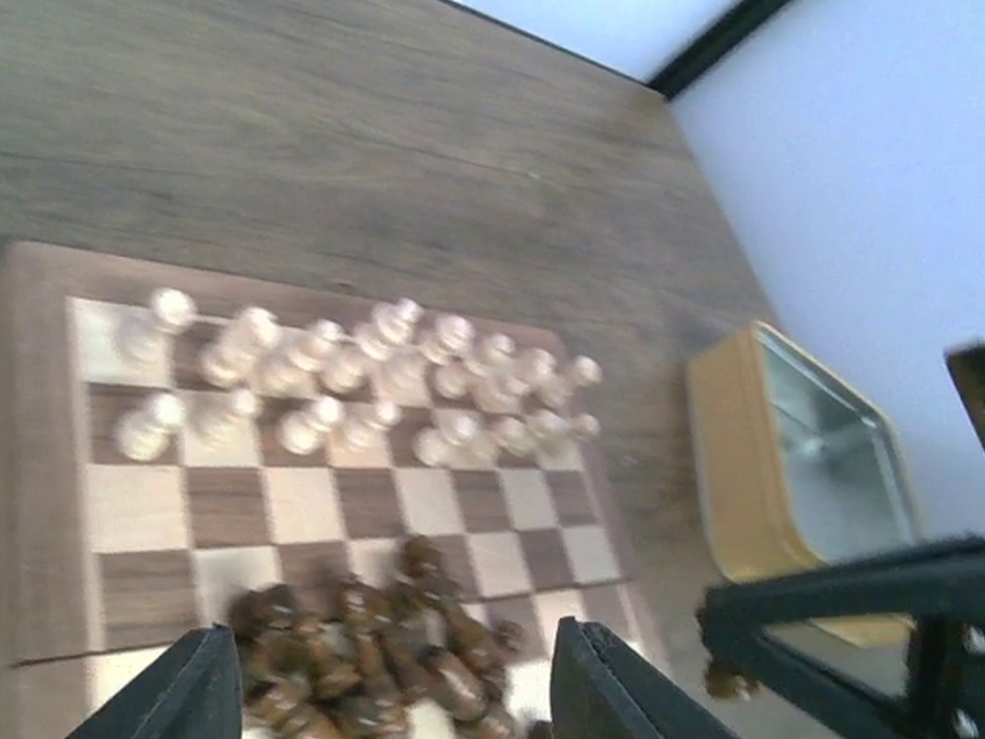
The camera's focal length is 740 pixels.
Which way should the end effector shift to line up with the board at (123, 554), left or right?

left

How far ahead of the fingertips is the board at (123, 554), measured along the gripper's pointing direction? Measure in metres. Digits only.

0.12

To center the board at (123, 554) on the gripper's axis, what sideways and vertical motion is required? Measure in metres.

left 0.08, down 0.07

